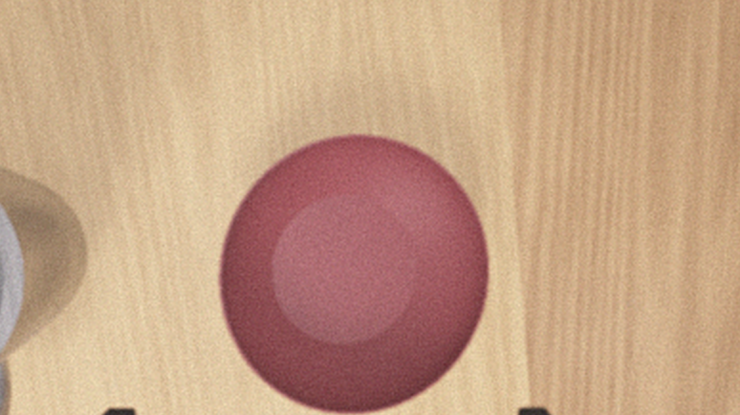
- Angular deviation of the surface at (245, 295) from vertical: 46 deg
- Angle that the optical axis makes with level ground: 72 deg
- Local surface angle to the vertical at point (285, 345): 51 deg
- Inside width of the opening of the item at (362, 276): 0.111 metres
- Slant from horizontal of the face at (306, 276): 0 deg
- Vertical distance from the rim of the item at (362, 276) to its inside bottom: 0.025 metres
